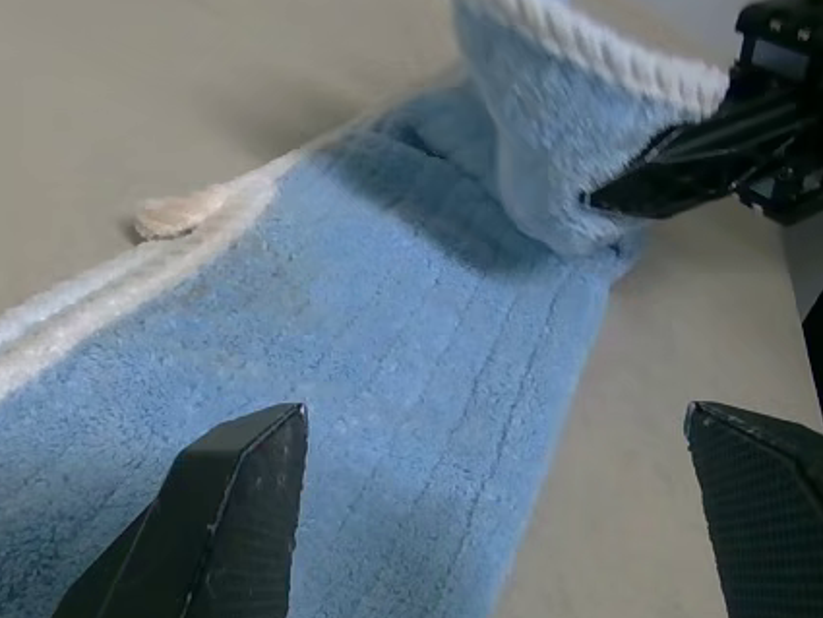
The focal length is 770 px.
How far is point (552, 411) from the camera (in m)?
0.205
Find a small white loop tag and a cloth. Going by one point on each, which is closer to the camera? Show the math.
Small white loop tag: pixel (184, 212), depth: about 19.7 cm
Cloth: pixel (357, 415), depth: about 17.0 cm
Comparison: 17.0 < 19.7
Answer: cloth
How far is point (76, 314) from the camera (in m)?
0.160
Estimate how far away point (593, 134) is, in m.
0.194
